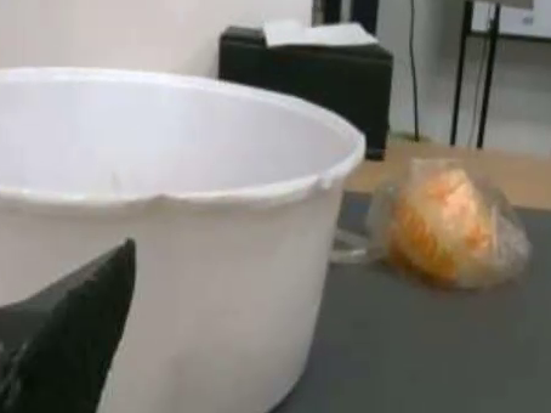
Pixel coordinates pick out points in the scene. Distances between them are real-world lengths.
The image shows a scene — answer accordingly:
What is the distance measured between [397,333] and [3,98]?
25.2 centimetres

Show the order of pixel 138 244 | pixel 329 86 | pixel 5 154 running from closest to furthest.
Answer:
pixel 138 244 < pixel 5 154 < pixel 329 86

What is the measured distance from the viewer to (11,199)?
7.72 inches

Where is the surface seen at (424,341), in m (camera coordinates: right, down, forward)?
(0.090, 0.061, 0.346)

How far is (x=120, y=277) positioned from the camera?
0.118 metres

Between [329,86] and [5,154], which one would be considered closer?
[5,154]

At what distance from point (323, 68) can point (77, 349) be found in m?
0.598

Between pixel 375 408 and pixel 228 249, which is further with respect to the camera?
pixel 375 408

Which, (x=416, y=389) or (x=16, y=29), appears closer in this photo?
(x=416, y=389)

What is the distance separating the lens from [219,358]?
9.27 inches

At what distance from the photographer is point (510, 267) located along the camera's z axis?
16.04 inches

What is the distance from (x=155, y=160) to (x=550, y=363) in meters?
0.267

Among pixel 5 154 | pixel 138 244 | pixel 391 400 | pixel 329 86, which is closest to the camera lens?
pixel 138 244

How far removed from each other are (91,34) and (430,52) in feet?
7.572

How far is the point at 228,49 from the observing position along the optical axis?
0.671 meters

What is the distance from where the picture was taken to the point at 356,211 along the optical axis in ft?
1.722

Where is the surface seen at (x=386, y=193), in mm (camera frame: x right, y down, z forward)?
(82, -7, 426)

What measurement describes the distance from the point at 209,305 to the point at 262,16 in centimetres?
61.1

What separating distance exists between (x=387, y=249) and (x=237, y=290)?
21.5 centimetres

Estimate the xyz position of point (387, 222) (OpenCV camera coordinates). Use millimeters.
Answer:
(81, 9, 418)

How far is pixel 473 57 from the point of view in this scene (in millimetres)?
2854

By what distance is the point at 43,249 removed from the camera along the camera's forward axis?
0.668 ft

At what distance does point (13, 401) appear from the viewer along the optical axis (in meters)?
0.083
